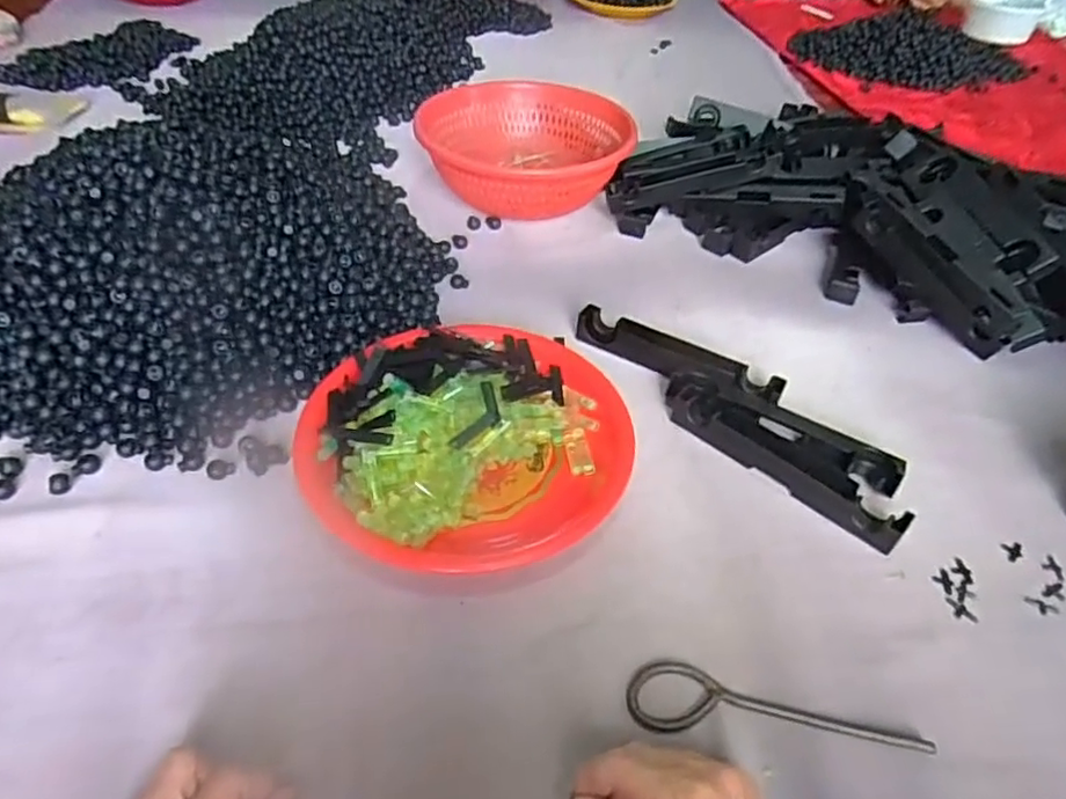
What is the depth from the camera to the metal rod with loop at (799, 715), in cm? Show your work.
Edges: (626, 697), (931, 740)
True size across the line of sight ≈ 18.8 cm
Size in the image = √((931 - 626)² + (740 - 697)²) = 308 px
Focal length ≈ 700 px
Depth = focal length · true size / size in the image = 700 · 18.8 / 308 = 42.7 cm
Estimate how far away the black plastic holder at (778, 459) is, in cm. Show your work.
Edges: (673, 375), (911, 522)
True size across the line of sight ≈ 22.9 cm
Size in the image = √((911 - 673)² + (522 - 375)²) = 280 px
Depth = focal length · true size / size in the image = 700 · 22.9 / 280 = 57.2 cm
